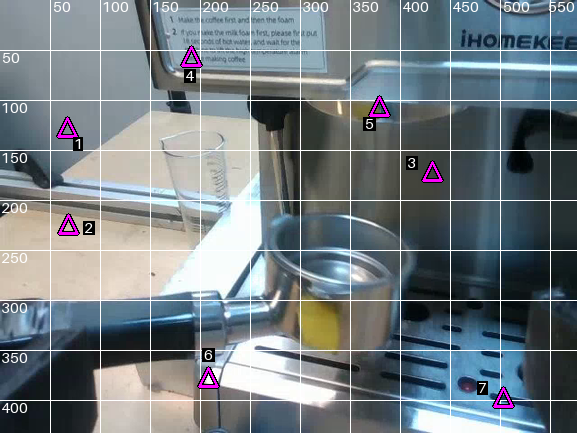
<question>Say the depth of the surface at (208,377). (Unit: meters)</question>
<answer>0.333 m</answer>
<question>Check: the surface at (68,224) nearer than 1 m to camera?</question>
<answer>yes</answer>
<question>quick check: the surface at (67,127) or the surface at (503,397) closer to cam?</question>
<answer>the surface at (503,397)</answer>
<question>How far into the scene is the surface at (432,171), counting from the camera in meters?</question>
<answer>0.352 m</answer>
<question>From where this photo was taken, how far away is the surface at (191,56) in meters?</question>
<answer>0.234 m</answer>
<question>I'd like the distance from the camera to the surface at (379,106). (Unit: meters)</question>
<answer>0.240 m</answer>
